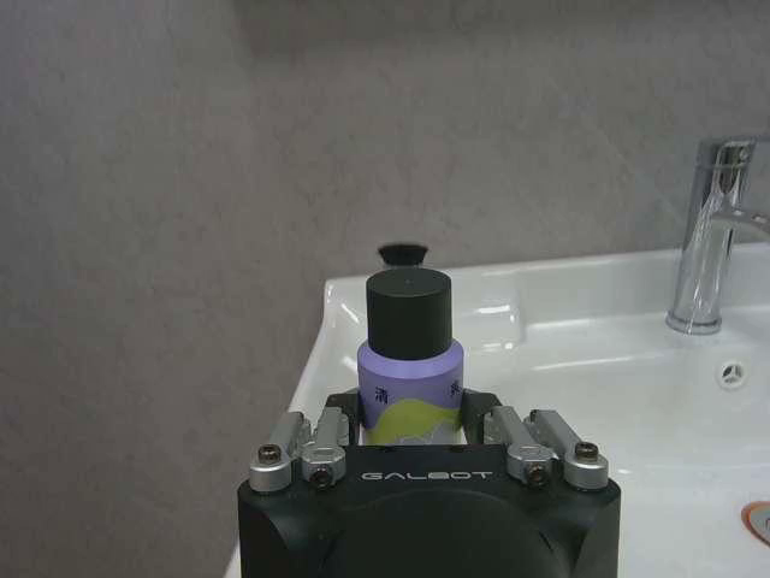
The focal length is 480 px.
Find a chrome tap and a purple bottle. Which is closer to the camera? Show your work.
Chrome tap: at (717, 213), depth: about 44.5 cm
Purple bottle: at (410, 360), depth: about 20.3 cm
Compare the depths: 20.3 < 44.5
Closer: purple bottle
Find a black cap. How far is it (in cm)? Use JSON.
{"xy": [407, 300], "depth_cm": 19.6}
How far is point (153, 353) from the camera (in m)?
0.583
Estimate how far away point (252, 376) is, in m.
0.594
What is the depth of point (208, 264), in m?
0.550
